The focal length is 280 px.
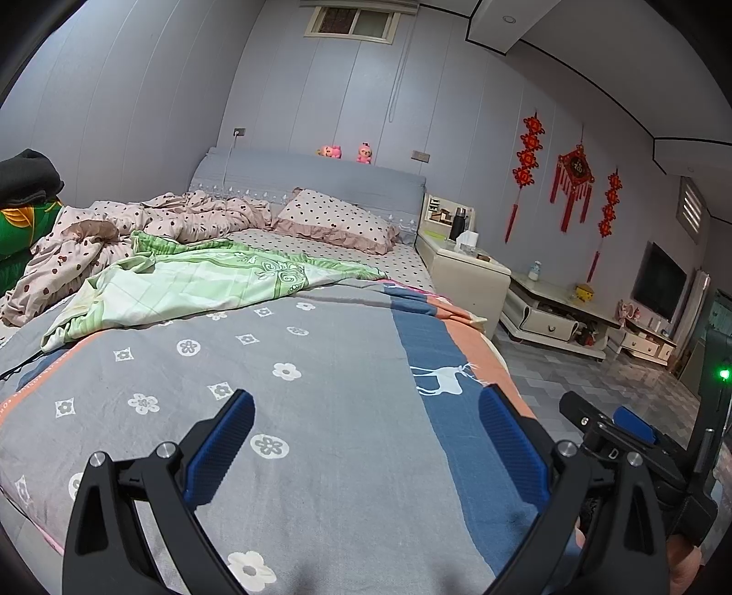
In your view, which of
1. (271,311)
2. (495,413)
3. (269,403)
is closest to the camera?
(495,413)

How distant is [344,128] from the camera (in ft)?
6.884

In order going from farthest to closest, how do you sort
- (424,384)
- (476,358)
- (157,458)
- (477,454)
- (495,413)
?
(476,358)
(424,384)
(477,454)
(495,413)
(157,458)

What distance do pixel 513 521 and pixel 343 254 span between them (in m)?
1.450

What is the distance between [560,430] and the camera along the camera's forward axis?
1137 mm

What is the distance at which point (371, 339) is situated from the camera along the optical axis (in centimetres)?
60.5

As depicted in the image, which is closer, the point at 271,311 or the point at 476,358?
the point at 476,358

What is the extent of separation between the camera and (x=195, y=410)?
0.312 metres

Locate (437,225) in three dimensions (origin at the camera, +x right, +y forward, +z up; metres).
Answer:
(0.571, 2.113, 0.686)

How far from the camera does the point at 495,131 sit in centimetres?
199.4

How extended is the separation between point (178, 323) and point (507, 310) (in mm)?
2426

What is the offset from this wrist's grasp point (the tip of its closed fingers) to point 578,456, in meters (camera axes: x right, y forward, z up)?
(0.064, -0.073, -0.008)

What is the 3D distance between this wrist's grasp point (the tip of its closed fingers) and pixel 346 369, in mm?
366

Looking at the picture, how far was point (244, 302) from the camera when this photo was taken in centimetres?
63.0

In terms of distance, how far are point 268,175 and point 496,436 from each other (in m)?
2.377

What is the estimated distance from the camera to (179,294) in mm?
528

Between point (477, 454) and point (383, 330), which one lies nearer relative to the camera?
point (477, 454)

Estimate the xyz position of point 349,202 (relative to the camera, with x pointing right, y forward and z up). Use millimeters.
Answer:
(-123, 2005, 825)

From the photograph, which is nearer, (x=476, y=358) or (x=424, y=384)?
(x=424, y=384)

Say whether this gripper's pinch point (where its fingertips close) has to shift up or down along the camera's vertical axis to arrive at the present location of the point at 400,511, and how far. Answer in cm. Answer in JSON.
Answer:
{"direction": "down", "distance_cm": 17.6}

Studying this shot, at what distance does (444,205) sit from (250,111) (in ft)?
6.693

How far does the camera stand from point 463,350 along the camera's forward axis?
604mm

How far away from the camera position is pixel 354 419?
0.377 meters

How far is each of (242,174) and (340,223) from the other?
3.527 feet

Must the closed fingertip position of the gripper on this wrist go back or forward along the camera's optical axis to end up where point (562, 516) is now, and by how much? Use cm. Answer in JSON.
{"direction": "back", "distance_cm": 8.9}

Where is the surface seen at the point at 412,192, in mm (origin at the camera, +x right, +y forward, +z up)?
(376, 2082, 960)

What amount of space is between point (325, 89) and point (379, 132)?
0.678 m
